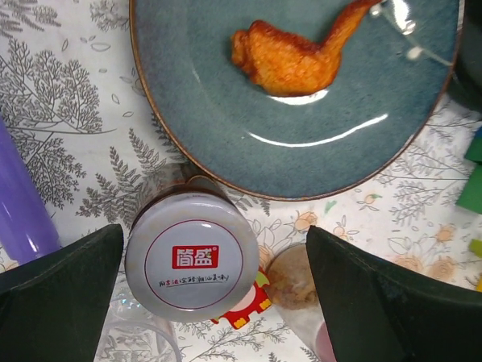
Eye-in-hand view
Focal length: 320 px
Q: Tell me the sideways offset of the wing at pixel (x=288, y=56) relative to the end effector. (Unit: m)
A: 0.043 meters right
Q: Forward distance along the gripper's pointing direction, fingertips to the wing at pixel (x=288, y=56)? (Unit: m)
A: 0.103 meters
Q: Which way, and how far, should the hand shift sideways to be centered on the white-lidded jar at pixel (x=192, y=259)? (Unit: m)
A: 0.010 meters left
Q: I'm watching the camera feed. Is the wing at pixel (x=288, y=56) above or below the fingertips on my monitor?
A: above
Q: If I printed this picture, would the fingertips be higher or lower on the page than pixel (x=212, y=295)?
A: higher
